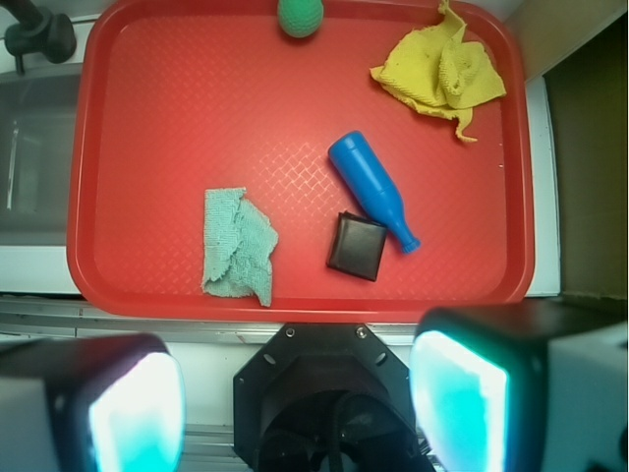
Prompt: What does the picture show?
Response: A robot gripper's view from above of a tray with two cloths, a bottle, a small dark block and a textured green ball on it.

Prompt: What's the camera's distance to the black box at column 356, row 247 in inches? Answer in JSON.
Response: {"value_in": 10.5}

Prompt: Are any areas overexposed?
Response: Yes, the glowing patches on the gripper fingers at the bottom are blown out to white and cyan.

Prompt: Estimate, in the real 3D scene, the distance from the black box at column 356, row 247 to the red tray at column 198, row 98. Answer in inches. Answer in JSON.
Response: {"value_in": 7.8}

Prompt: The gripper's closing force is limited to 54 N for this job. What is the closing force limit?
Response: The closing force limit is 54 N.

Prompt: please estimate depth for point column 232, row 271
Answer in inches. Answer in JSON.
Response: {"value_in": 10.7}

